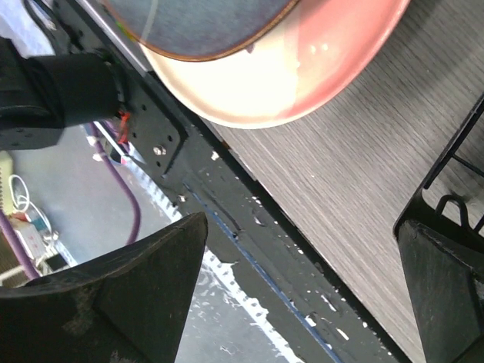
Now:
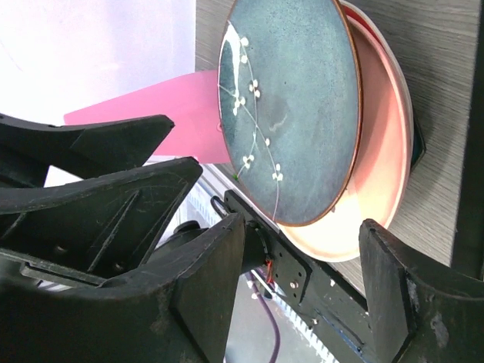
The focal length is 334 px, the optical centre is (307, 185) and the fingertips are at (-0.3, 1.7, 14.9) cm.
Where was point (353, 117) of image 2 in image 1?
out of view
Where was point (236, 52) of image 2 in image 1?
out of view
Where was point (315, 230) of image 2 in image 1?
[213, 76]
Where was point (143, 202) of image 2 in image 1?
out of view
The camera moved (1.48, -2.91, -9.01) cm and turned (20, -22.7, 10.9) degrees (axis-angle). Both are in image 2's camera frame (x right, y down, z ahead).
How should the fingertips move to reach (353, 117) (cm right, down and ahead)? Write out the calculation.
Same point in image 1: out of view, so can't triangulate
Estimated depth ≈ 21.1 cm
Right of the camera = (x - centre x) × depth / focal length = (353 - 307) × 21.1 / 334 = 2.9 cm
Down from the camera = (y - centre y) × depth / focal length = (117 - 185) × 21.1 / 334 = -4.3 cm
From the fingertips = (right, down, depth) - fingertips = (2.9, -4.3, 21.1) - (-0.3, 1.7, 14.9) = (3.2, -6.0, 6.2) cm
Would the fingertips close on that exact spot? no
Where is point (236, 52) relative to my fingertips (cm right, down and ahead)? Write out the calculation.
Same point in image 1: out of view, so can't triangulate
Estimated depth ≈ 32.8 cm
Right of the camera = (x - centre x) × depth / focal length = (236 - 307) × 32.8 / 334 = -7.0 cm
Down from the camera = (y - centre y) × depth / focal length = (52 - 185) × 32.8 / 334 = -13.1 cm
From the fingertips = (right, down, depth) - fingertips = (-7.0, -13.1, 32.8) - (-0.3, 1.7, 14.9) = (-6.7, -14.8, 17.9) cm
Would the fingertips close on that exact spot? no
